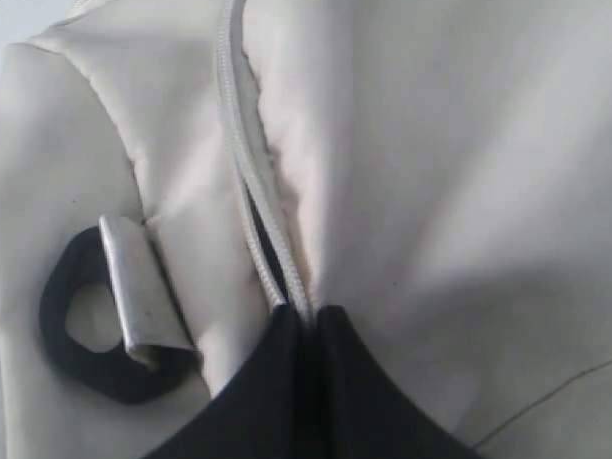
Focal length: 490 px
Prompt: If you measured from the camera, would the spot at pixel 187,83 or the spot at pixel 256,300 be closer?
Response: The spot at pixel 256,300

Prompt: How far is it from the spot at pixel 256,300 over to the spot at pixel 282,71 in cm?
Response: ~6.8 cm

Prompt: whats closer to the camera the spot at pixel 69,139 or the spot at pixel 342,339
Response: The spot at pixel 342,339

Prompt: Find the depth of the spot at pixel 234,335. Measure in cm.
Response: ~13.2 cm

Prompt: Judge whether the spot at pixel 282,71 lies more than 10 cm away from the camera.
Response: Yes

Prompt: The spot at pixel 185,376 — depth in cm?
Response: ~13.9 cm

Prompt: distance the spot at pixel 187,83 and the spot at pixel 69,139
Measure in cm.
Response: ~4.4 cm

